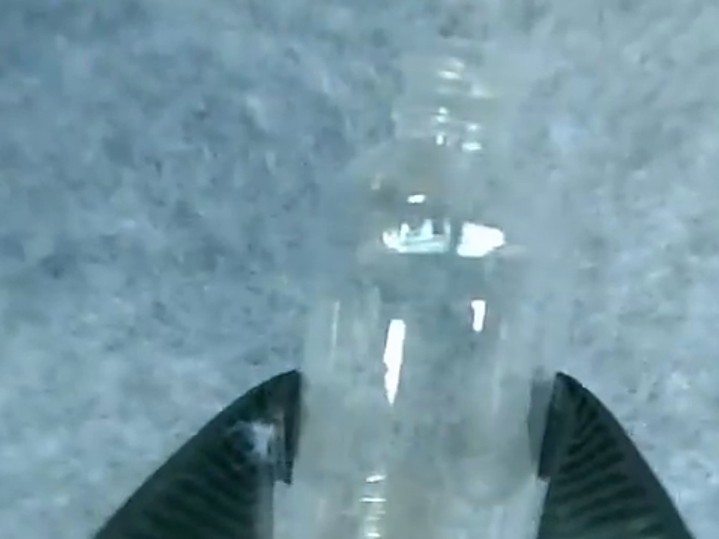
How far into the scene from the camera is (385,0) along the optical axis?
0.11 meters

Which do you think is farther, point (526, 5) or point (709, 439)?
point (709, 439)

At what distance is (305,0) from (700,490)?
12.5 centimetres

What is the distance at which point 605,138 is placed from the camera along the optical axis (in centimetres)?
11.7

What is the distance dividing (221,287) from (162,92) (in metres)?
0.04

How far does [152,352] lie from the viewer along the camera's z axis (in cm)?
13.5

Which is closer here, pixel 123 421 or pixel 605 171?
pixel 605 171

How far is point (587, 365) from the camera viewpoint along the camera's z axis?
0.13 m

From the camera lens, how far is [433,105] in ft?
0.38

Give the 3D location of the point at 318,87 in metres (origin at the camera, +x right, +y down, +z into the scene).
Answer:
(-0.007, -0.031, 0.116)

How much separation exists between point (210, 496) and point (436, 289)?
0.169 feet

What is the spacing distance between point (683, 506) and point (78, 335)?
0.13 m

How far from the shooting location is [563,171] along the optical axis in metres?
0.12

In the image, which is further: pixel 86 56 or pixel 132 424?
pixel 132 424

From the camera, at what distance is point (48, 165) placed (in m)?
0.12

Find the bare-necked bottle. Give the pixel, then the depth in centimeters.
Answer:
[421,299], 12.2 centimeters

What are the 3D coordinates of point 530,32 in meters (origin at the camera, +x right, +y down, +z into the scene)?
(0.029, -0.040, 0.111)

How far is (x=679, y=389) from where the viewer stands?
0.13 metres
